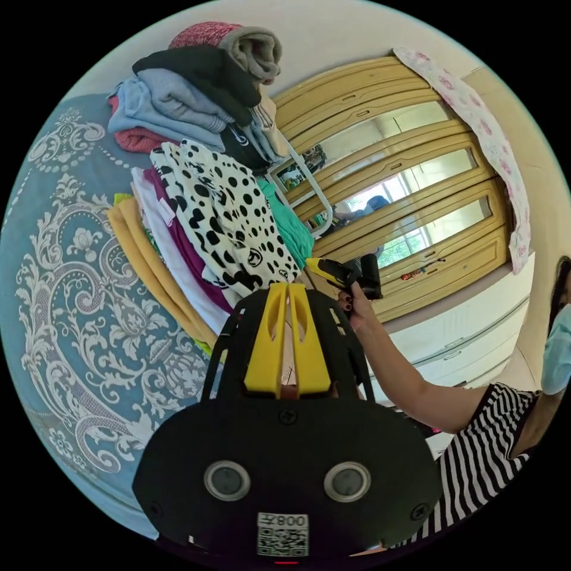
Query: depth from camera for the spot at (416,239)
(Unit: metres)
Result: Around 1.056 metres.
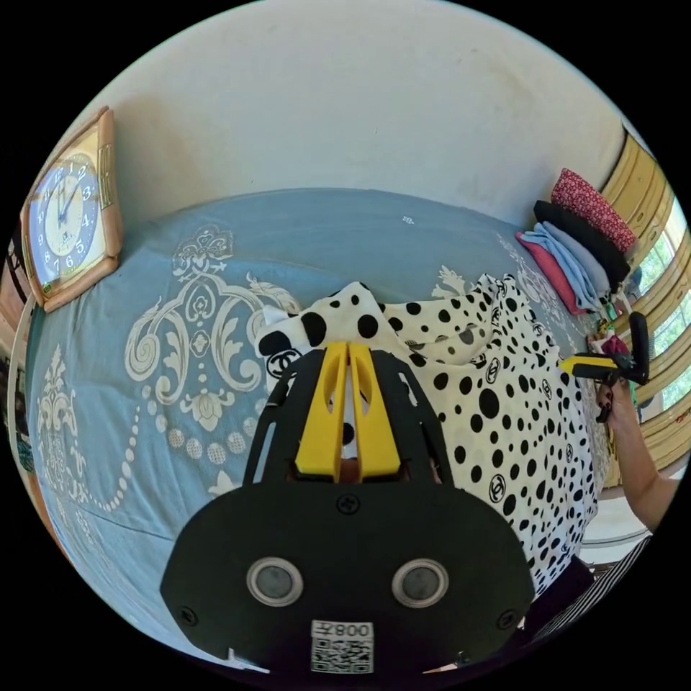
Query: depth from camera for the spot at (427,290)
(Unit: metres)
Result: Around 0.330 metres.
